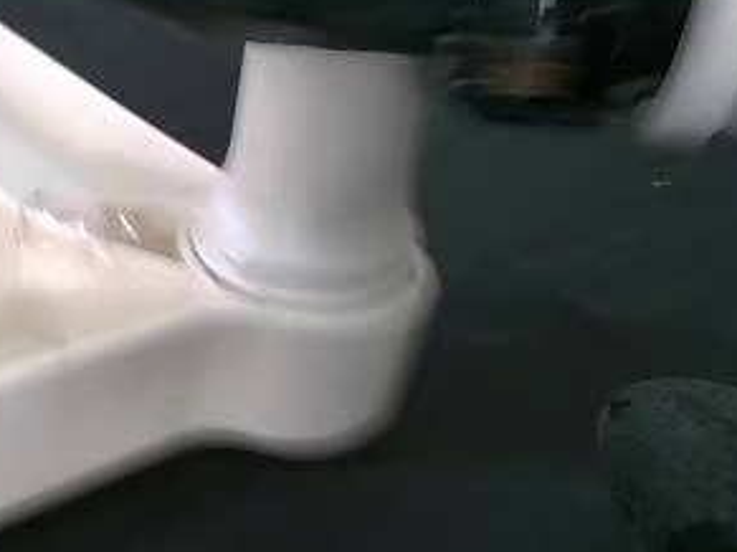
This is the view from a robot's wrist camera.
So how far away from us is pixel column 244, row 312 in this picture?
The depth is 20.3 cm.

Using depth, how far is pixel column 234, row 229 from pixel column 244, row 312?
Somewhere around 1.7 cm.

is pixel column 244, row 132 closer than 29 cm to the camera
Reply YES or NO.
YES.

